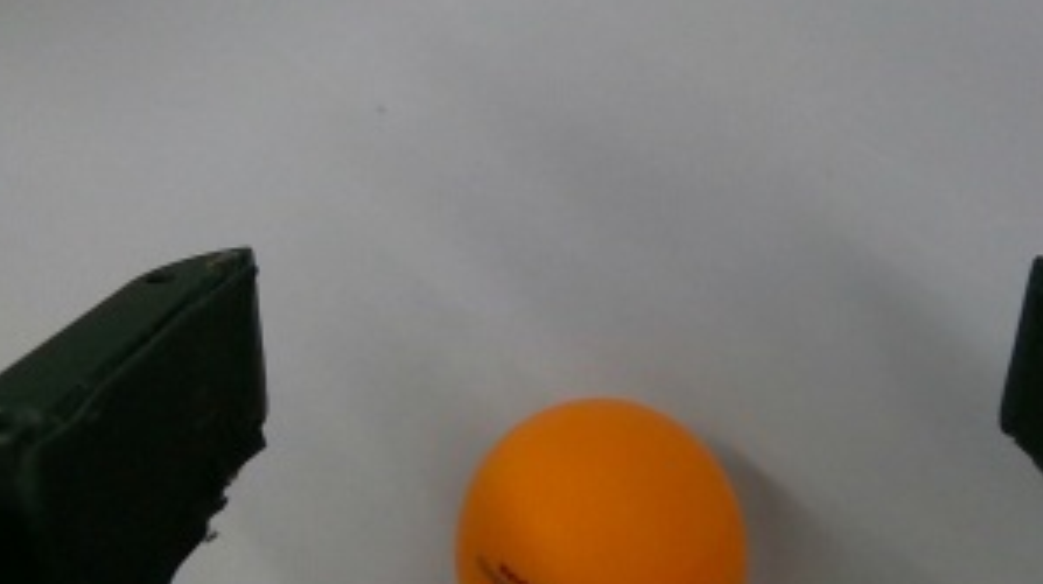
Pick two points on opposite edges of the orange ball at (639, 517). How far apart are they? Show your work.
Actual size: about 3.9 cm
Endpoints: (460, 517), (743, 517)
Apparent size = 743 - 460 = 283 px
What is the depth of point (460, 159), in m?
0.17
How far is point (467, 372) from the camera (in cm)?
14.3
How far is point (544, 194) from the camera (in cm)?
16.4
